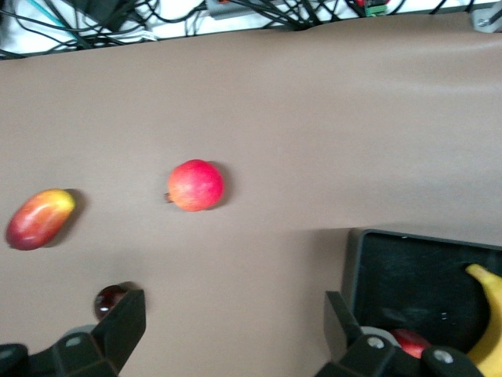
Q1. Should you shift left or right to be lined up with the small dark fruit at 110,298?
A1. left

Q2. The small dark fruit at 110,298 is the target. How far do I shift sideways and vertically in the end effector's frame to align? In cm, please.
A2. left: 20.4 centimeters and down: 12.2 centimeters

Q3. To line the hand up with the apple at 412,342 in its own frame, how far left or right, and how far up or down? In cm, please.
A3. right: 21.9 centimeters and down: 15.6 centimeters

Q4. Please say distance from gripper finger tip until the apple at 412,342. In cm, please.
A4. 34.8 centimeters

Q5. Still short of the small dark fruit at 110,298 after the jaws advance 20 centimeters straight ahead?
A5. yes

